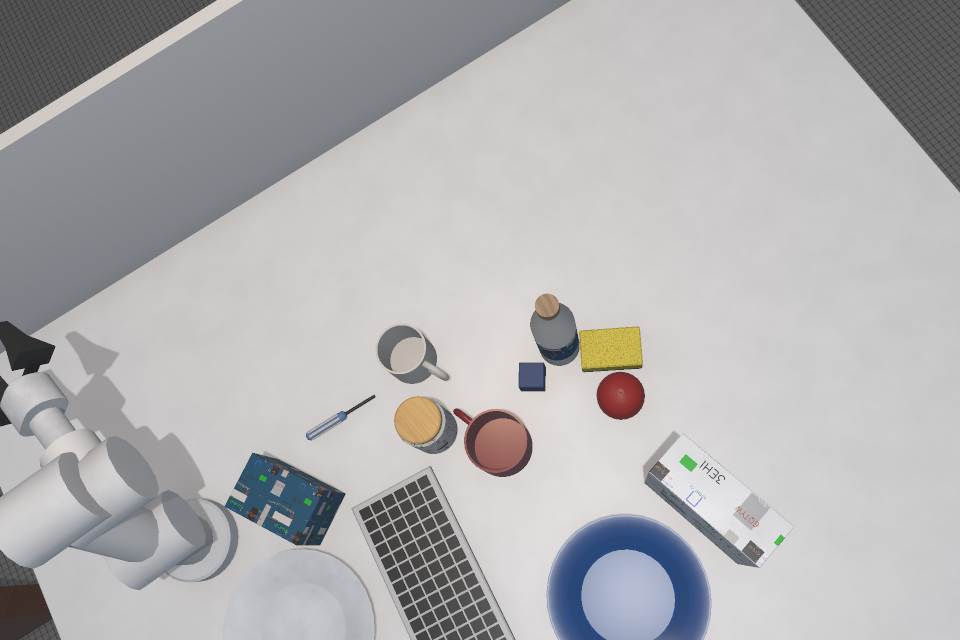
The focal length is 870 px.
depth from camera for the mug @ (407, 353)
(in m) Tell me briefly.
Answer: I'd say 1.32 meters.
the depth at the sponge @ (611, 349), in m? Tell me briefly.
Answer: The depth is 1.25 meters.
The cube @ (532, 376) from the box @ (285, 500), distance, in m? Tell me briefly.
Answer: Looks like 0.38 meters.
